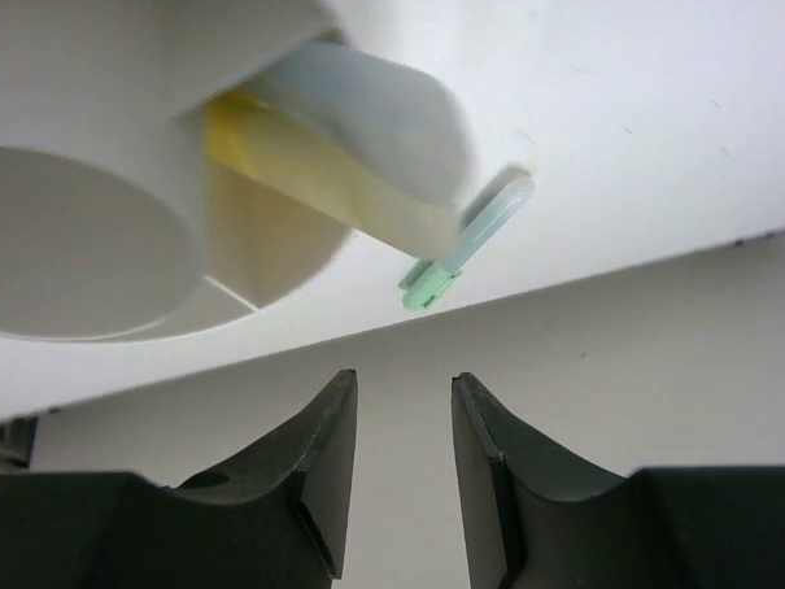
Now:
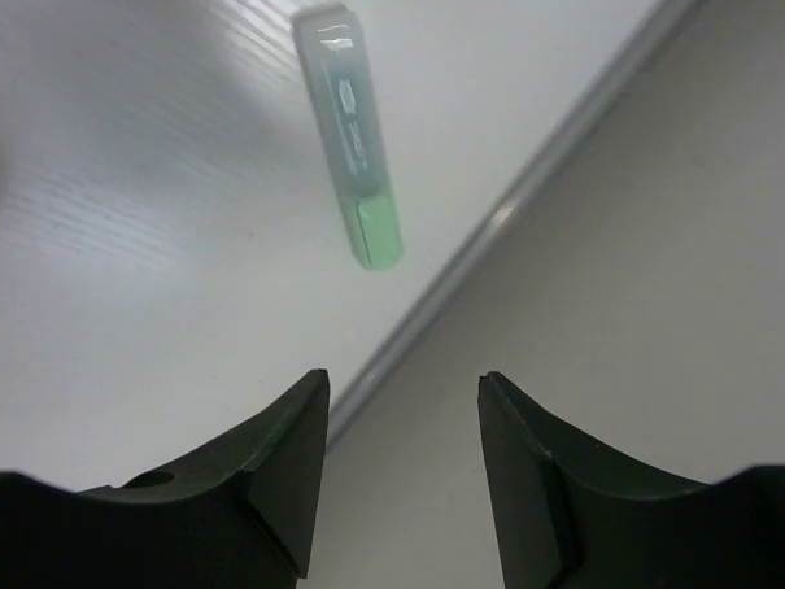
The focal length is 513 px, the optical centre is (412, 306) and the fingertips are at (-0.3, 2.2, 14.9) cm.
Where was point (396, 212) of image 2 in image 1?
[449, 284]
